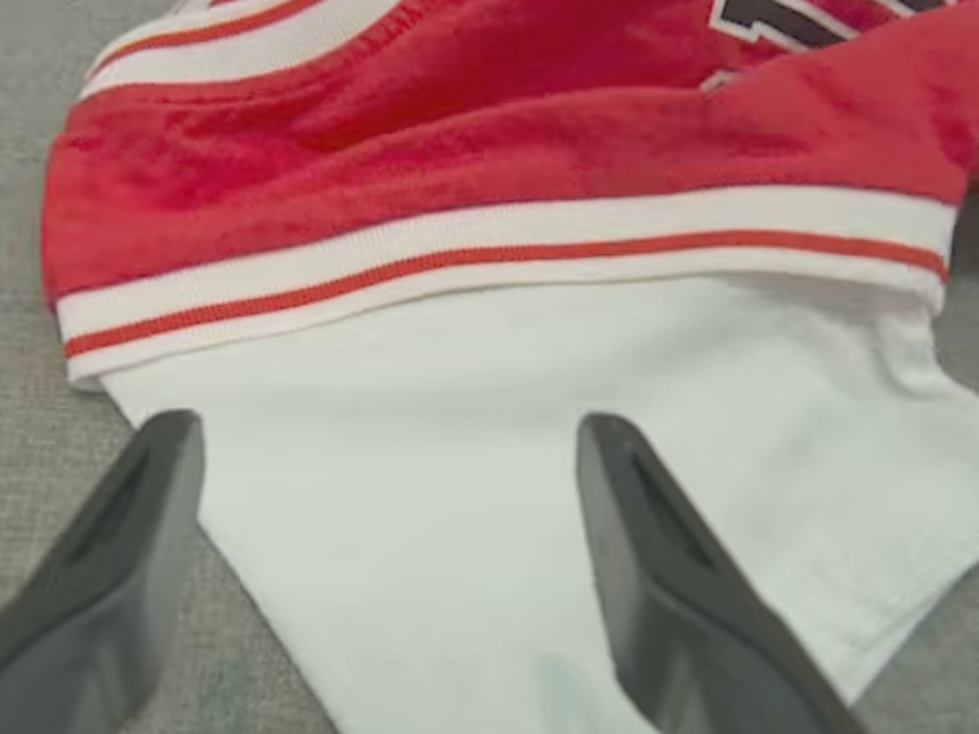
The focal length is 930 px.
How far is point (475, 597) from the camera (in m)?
0.143
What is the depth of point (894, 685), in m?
0.142
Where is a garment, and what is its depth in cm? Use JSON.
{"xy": [519, 168], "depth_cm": 17.5}
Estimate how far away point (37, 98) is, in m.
0.223
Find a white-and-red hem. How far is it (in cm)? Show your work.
Position in the image: (789, 229)
Edges: (58, 314), (952, 237)
Size in pixels = √((952 - 58)² + (314 - 237)²) = 897 px
True size ≈ 16.0 cm
Depth = focal length · true size / size in pixels = 930 · 16.0 / 897 = 16.6 cm
